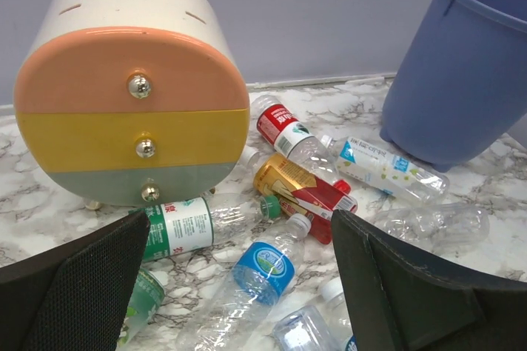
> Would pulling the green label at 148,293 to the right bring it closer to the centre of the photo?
yes
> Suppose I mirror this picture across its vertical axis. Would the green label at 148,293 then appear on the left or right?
right
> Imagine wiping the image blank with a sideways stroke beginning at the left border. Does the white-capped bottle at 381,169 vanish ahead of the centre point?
no
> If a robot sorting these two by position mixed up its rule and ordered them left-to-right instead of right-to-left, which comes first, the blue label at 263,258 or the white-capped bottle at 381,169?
the blue label
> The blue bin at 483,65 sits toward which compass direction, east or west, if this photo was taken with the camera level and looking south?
west
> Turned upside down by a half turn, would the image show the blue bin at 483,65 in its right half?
no
